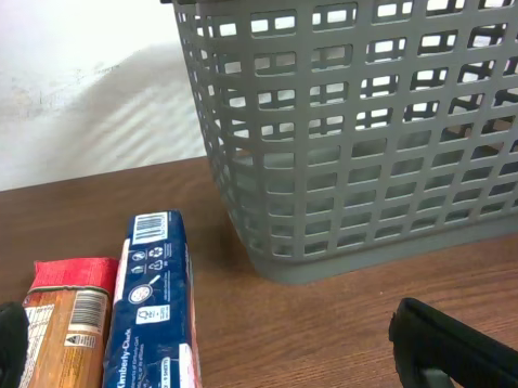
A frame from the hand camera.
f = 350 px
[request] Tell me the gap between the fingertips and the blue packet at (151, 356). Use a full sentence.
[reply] From the end effector fingertips to the blue packet at (151, 356) it is 13.0 cm.
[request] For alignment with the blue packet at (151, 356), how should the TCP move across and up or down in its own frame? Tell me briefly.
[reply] Move 4.0 cm left and 10.1 cm down.
